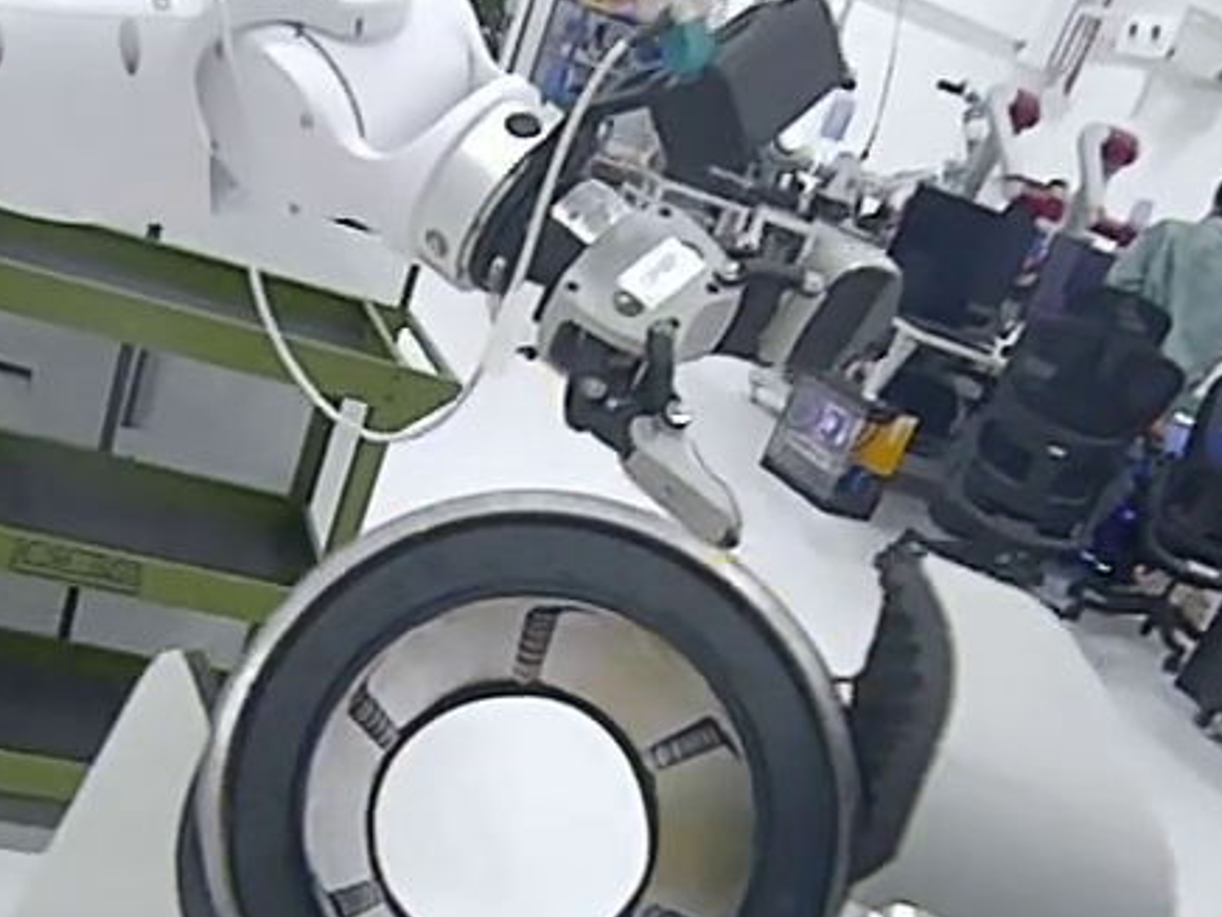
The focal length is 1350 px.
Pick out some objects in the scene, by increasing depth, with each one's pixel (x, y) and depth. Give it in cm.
- black office chair: [1046, 452]; 365.6 cm
- black computer monitor: [959, 262]; 428.1 cm

